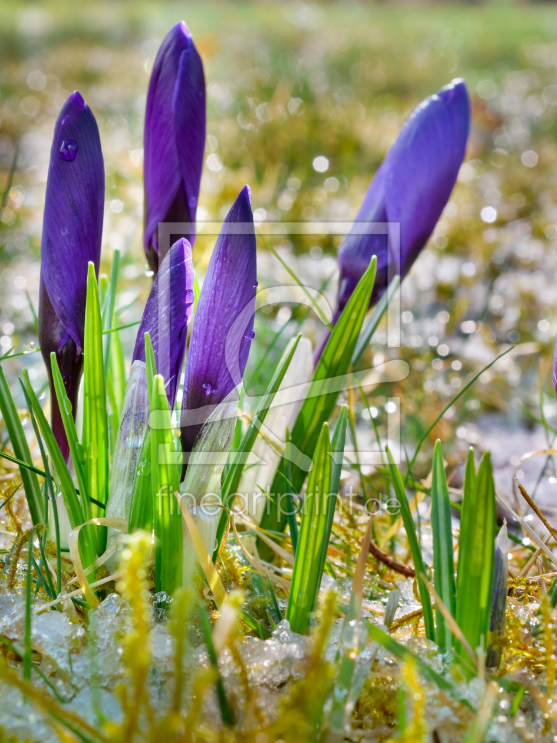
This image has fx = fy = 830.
Query: Please report the distance between the lens and the closed crocus flower at <68, 246>.
Result: It's 6.0 inches away.
Query: distance camera the yellow dried grass strand at <203, 556>
Result: The depth is 5.8 inches.
Query: Tell me how far into the scene the pointed purple petal at <221, 319> sits, measured from the camera.
Result: The depth is 5.5 inches.
